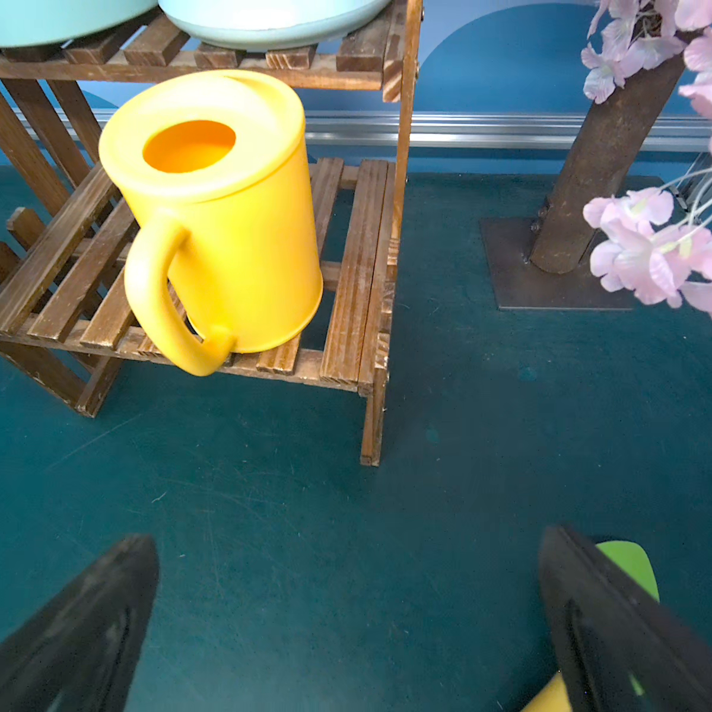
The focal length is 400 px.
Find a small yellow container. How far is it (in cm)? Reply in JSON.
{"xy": [242, 245], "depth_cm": 18.8}
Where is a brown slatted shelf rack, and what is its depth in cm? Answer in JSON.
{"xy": [48, 312], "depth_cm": 28.7}
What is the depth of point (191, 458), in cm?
37.9
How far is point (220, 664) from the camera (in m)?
0.294
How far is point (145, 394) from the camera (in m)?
0.418
